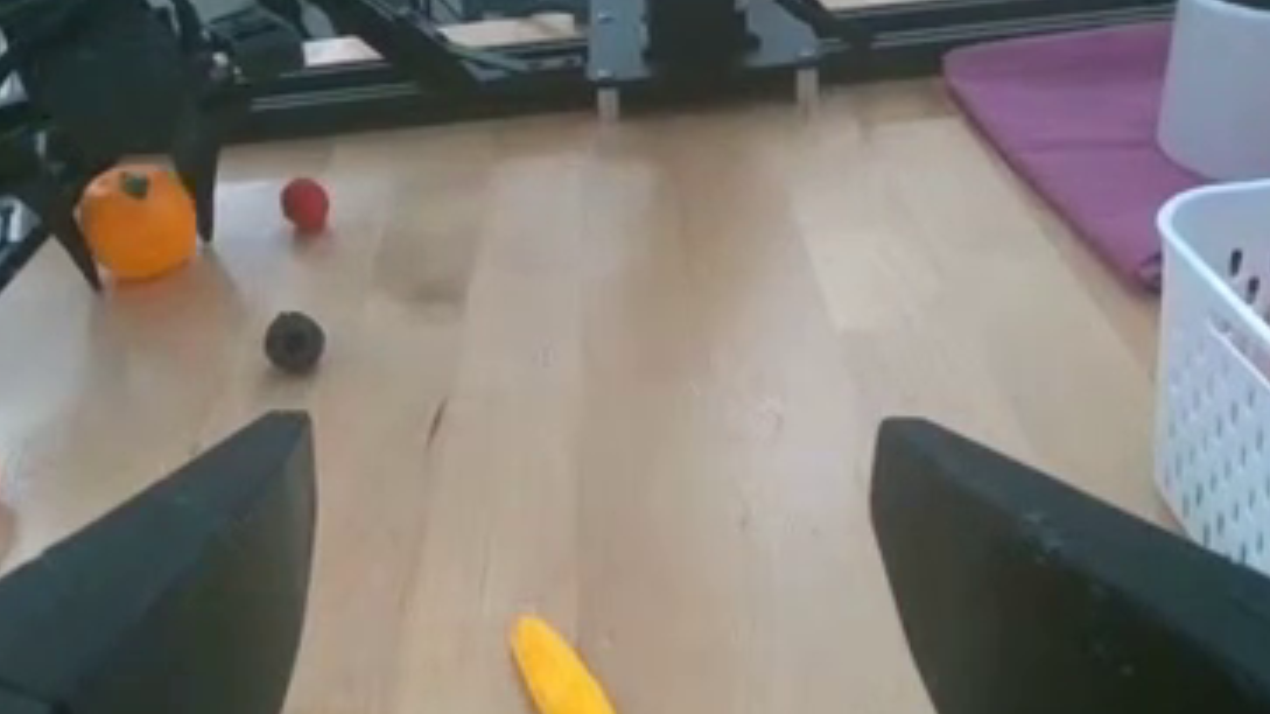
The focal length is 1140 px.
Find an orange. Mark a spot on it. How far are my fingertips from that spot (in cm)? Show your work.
Where the fingertips would meet: at (609, 482), depth ~ 10.9 cm
Orange: at (134, 222), depth ~ 51.4 cm
Ahead = object depth - fingertip depth = 51.4 - 10.9 = 40.5 cm
Right of the fingertips ~ -17.6 cm
Down from the fingertips ~ -4.9 cm
Total distance = sqrt(ahead**2 + right**2 + down**2) = sqrt(40.5**2 + (-17.6)**2 + (-4.9)**2) = 44.4 cm
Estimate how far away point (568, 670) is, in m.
0.293
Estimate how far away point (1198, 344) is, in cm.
28.3
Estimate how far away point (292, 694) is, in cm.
31.1
